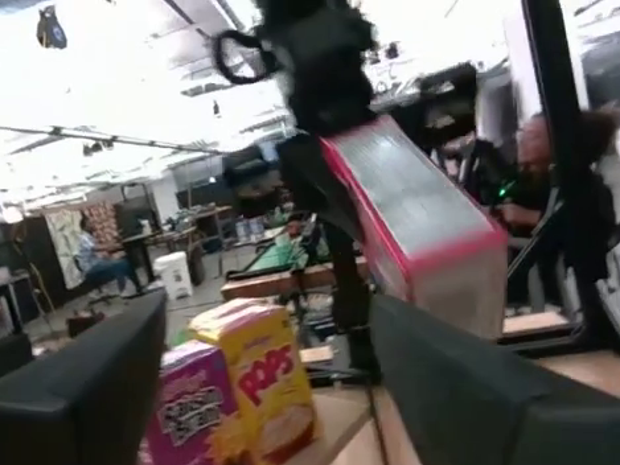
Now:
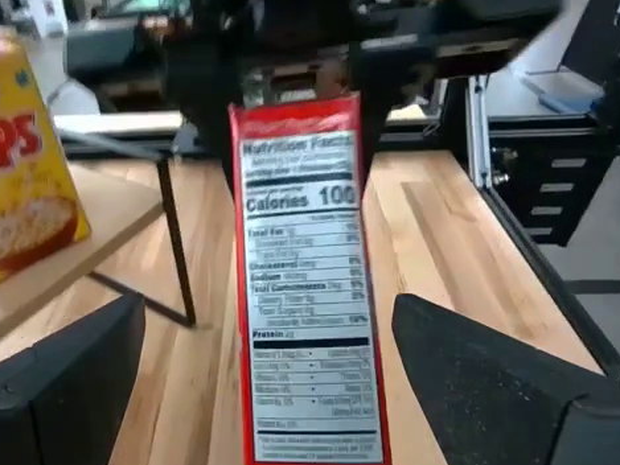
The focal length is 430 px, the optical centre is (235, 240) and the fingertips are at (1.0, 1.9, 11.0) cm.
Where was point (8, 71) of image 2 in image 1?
[279, 321]
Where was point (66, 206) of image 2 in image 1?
[308, 412]
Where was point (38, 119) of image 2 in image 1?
[293, 349]
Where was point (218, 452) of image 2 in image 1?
out of view
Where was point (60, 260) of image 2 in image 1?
[304, 458]
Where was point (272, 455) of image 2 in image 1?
out of view
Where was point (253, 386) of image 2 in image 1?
out of view
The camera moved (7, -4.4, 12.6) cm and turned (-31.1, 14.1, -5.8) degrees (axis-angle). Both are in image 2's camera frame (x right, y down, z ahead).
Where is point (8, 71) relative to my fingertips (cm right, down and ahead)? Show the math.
In image 1: (279, 321)
Lens distortion: small
With the camera's turn undone = (279, 321) rotated by (31.1, -14.1, 5.8) degrees = (173, 77)
Shift in x = 173 - 8 = 165 px
Pixels from centre = 173 - 235 = -62 px
Depth = (focal length * move right - pixels from centre * move ahead) / shift = (430 * 7 - (-62) * 12.6) / 165 = (3010 - (-781.2)) / 165 = 3791.2 / 165 = 23.0 cm
Right of the camera: about -12.3 cm
Down from the camera: about -9.1 cm
From the fingertips = (right, down, depth) - fingertips = (-12.3, -9.1, 23.0) - (1.0, 1.9, 11.0) = (-13.3, -11.0, 12.0) cm
Between the fingers? no
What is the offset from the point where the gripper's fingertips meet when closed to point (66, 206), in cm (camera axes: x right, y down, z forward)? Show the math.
In image 1: (308, 412)
Lens distortion: small
With the camera's turn undone = (308, 412) rotated by (31.1, -14.1, 5.8) degrees = (193, 169)
Shift in x = 193 - 66 = 127 px
Pixels from centre = 193 - 235 = -42 px
Depth = (focal length * move right - pixels from centre * move ahead) / shift = (430 * 7 - (-42) * 12.6) / 127 = (3010 - (-529.2)) / 127 = 3539.2 / 127 = 27.9 cm
Right of the camera = (x - centre x) * depth / focal length = (66 - 235) * 27.9 / 430 = -11.0 cm
Down from the camera = (y - centre y) * depth / focal length = (206 - 240) * 27.9 / 430 = -2.2 cm
From the fingertips = (right, down, depth) - fingertips = (-11.0, -2.2, 27.9) - (1.0, 1.9, 11.0) = (-12.0, -4.1, 16.9) cm
Between the fingers? no
